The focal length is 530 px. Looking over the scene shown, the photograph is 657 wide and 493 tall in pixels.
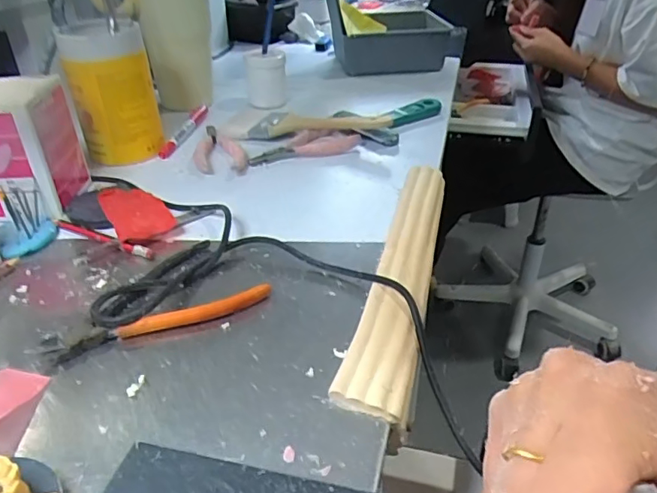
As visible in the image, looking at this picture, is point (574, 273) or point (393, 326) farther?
point (574, 273)

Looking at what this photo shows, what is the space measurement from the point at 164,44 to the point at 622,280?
1704 millimetres

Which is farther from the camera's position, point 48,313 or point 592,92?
point 592,92

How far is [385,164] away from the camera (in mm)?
571

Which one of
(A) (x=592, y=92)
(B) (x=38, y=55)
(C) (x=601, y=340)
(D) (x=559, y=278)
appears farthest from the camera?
(D) (x=559, y=278)

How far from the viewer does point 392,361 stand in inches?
12.89

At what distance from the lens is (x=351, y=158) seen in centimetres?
58.7

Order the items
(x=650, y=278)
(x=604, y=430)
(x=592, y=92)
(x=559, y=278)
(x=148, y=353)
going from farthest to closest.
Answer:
(x=650, y=278) → (x=559, y=278) → (x=592, y=92) → (x=148, y=353) → (x=604, y=430)

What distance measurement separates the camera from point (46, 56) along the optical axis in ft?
1.75

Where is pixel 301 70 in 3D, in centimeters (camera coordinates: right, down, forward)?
(-4.3, -27.9, 84.2)

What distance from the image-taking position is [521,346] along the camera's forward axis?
1336 millimetres

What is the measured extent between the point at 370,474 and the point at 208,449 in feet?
0.28

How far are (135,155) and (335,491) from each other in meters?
0.48

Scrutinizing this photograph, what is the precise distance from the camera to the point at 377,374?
0.32 meters

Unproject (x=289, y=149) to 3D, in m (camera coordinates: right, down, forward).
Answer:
(-0.042, -0.105, 0.576)

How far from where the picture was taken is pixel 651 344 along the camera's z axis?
1797 millimetres

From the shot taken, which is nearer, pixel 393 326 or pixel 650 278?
pixel 393 326

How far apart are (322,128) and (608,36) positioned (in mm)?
735

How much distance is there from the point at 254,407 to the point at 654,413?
0.700 ft

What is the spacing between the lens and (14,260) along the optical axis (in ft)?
1.37

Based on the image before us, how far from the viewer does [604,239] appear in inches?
71.49

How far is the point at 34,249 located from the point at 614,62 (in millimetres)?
1067

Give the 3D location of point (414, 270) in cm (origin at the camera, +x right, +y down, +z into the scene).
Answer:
(6.6, 1.9, 40.6)
